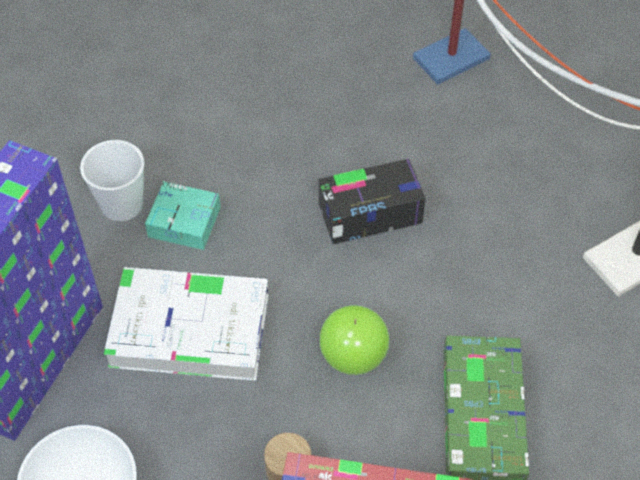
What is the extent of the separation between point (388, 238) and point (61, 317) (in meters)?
0.427

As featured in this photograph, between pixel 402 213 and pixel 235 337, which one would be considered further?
pixel 402 213

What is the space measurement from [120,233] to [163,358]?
216 millimetres

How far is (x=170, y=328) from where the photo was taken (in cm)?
135.4

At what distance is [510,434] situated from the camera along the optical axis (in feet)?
4.174

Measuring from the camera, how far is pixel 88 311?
4.501ft

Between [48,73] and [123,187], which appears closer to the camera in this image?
[123,187]

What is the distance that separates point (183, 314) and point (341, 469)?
435 millimetres

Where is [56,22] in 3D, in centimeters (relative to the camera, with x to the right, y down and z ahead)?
(-39.0, -32.2, 168.3)

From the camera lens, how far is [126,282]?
1.390m

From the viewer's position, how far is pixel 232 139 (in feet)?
5.113

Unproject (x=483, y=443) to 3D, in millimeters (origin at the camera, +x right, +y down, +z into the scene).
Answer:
(182, 227, 1266)

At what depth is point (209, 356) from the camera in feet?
4.373

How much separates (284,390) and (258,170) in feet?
1.083

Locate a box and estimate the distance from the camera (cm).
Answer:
(371,201), 142.9 cm

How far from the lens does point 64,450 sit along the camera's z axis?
127.6cm

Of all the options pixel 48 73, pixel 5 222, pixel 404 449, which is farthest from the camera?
pixel 48 73

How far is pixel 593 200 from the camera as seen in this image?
1500mm
